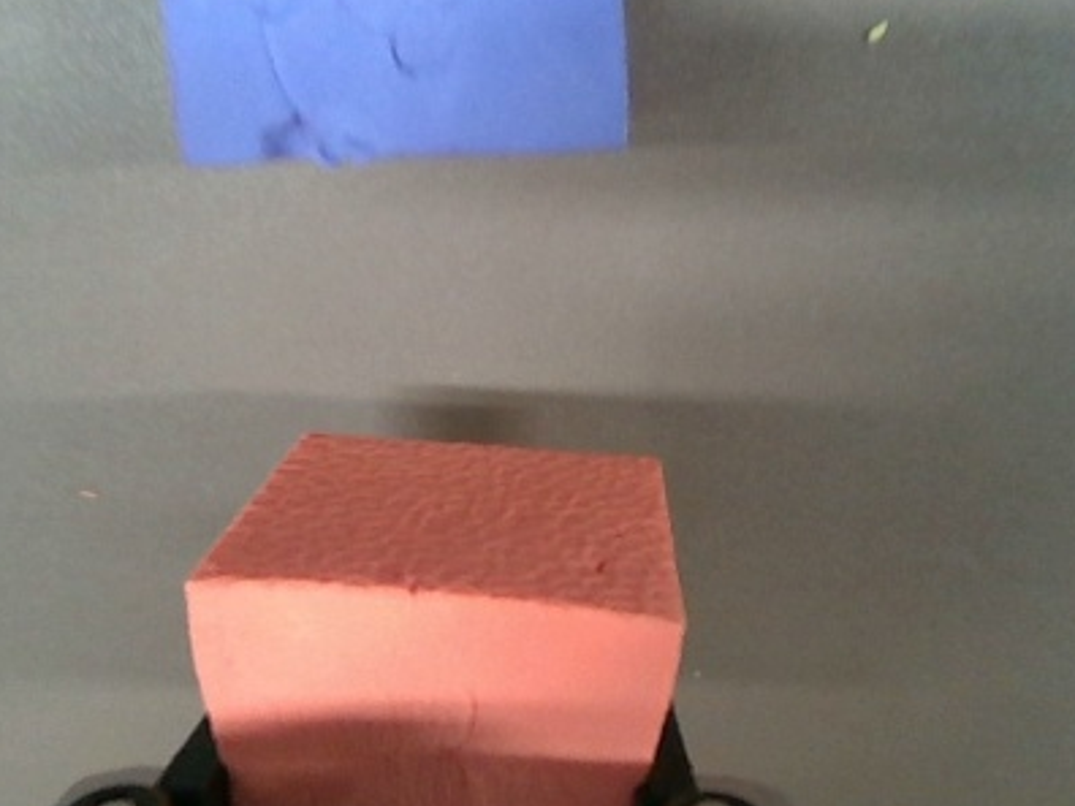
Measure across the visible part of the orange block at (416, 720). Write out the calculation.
Real span ≈ 5.3 cm
Edge pixels: (213, 720), (661, 720)
Span in the image = 661 - 213 = 448 px
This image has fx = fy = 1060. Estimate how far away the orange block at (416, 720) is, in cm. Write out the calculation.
Distance from the camera = focal length * real span / span in the image = 1060 * 5.3 / 448 = 12.5 cm
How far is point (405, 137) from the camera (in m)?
0.142
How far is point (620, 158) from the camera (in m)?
0.199
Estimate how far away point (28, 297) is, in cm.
21.3
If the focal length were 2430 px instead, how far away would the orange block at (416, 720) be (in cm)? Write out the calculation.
Distance from the camera = focal length * real span / span in the image = 2430 * 5.3 / 448 = 28.7 cm
